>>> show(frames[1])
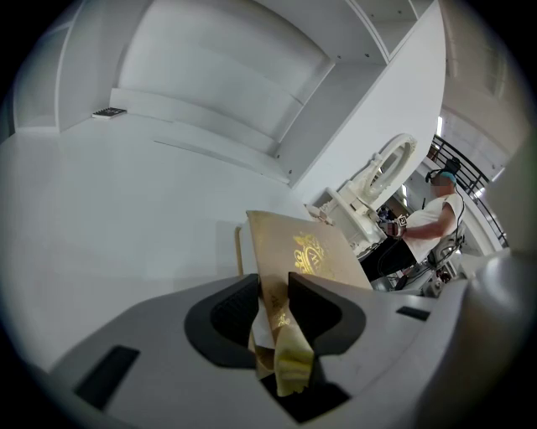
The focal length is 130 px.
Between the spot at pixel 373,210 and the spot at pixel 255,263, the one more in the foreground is the spot at pixel 255,263.
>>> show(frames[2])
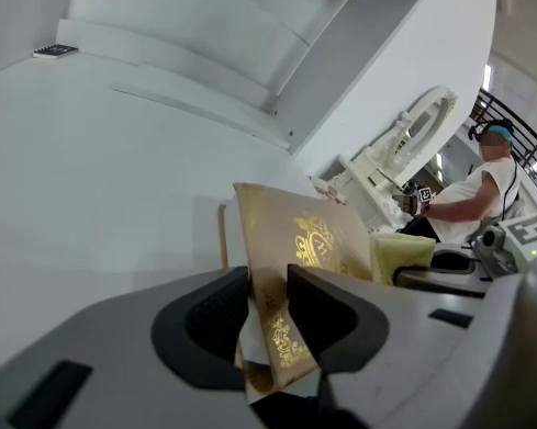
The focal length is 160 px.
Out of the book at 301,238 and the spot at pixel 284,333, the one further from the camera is the book at 301,238.
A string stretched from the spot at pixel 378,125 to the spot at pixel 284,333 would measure 1019 millimeters.
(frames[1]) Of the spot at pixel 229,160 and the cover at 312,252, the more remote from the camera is the spot at pixel 229,160.
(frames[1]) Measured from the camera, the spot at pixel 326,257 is 154 millimeters away.
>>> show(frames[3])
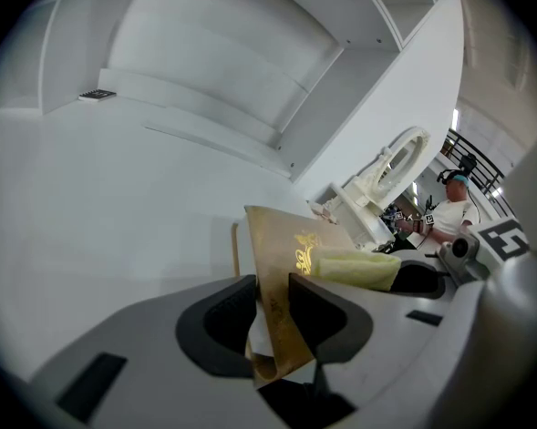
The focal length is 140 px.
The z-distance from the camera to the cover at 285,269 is 120 millimeters.
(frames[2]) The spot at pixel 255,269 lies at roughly 108 millimeters from the camera.
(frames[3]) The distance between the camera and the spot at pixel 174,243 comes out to 123 millimeters.
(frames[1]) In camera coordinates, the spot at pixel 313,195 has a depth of 887 millimeters.
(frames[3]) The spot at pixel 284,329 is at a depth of 95 millimeters.
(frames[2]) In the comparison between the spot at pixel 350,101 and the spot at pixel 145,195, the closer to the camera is the spot at pixel 145,195.
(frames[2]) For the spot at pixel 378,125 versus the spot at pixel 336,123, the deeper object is the spot at pixel 378,125.
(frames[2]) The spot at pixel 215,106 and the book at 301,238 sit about 334 millimeters from each other.
